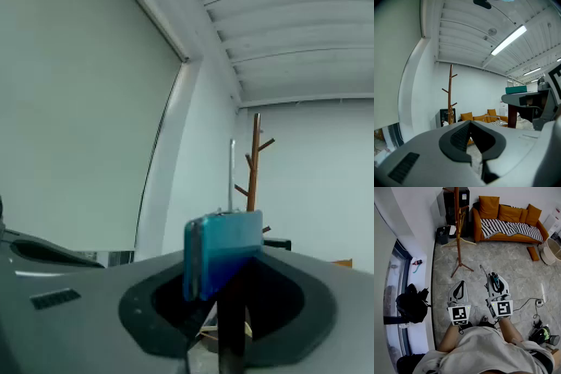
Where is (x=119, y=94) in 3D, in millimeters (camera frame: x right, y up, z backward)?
(-456, 570, -963)

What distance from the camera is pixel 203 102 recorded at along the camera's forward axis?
1352 mm

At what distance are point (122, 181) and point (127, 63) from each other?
0.790 metres

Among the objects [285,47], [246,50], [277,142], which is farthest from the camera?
[277,142]

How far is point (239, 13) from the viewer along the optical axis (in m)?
0.988

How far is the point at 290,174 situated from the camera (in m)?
1.600

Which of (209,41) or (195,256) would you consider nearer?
(195,256)

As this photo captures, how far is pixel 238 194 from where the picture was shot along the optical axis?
1.929 metres

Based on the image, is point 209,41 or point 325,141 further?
point 325,141

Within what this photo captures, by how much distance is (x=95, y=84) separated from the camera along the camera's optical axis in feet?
2.716

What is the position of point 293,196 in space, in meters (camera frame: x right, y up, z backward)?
(1.130, -0.132, -1.531)

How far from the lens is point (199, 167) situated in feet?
4.402

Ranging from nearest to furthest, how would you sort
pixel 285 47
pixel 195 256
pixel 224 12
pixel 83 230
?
pixel 195 256, pixel 83 230, pixel 224 12, pixel 285 47

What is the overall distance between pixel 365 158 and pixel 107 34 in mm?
2551

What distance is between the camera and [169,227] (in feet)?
3.505

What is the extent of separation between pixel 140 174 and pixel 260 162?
140.9 centimetres

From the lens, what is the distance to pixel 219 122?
5.447ft

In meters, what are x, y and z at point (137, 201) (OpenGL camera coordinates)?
(-0.343, -0.099, -1.156)

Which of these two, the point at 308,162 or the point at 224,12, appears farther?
the point at 308,162

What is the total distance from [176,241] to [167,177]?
0.433 m

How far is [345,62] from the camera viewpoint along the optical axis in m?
0.963

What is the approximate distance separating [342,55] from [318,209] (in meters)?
1.739

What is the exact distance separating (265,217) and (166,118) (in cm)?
142.3
